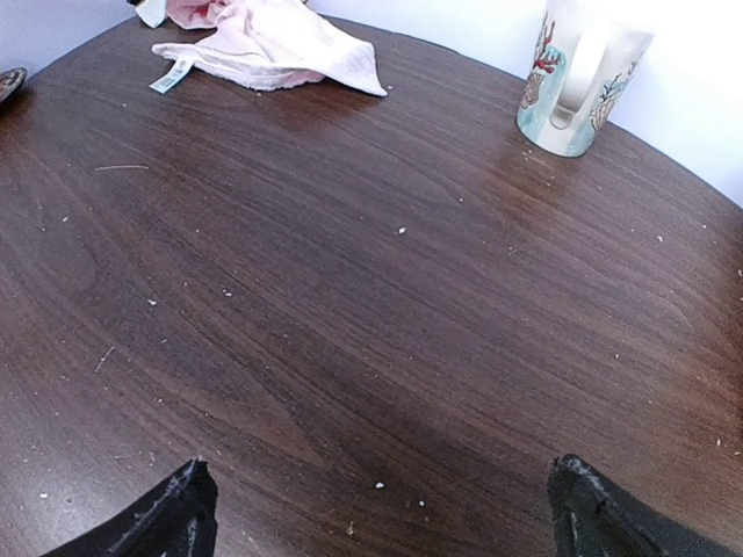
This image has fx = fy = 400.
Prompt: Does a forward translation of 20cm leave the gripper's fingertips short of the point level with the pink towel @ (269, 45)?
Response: Yes.

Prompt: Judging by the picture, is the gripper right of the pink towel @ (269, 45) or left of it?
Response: Right.

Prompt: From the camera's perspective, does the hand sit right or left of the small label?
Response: Right.

